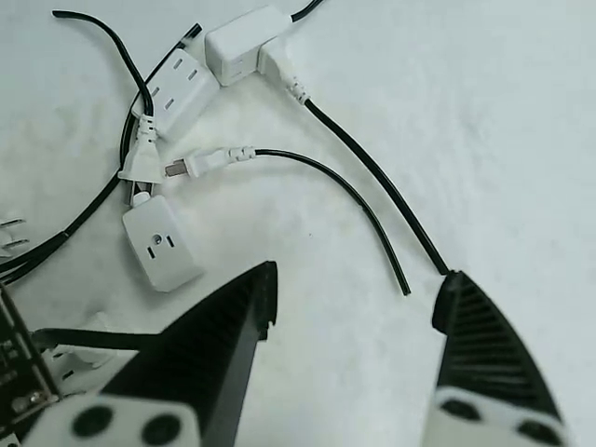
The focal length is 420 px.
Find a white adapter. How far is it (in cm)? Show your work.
Pixel: (155, 235)
Endpoints: (136, 195), (180, 284)
Span in pixels = √((180 - 136)² + (284 - 195)²) = 99 px
Real span ≈ 5.7 cm
Distance from the camera = focal length · real span / span in pixels = 420 · 5.7 / 99 = 24.2 cm
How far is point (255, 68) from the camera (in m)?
0.256
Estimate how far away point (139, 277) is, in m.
0.246
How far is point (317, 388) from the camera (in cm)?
22.7
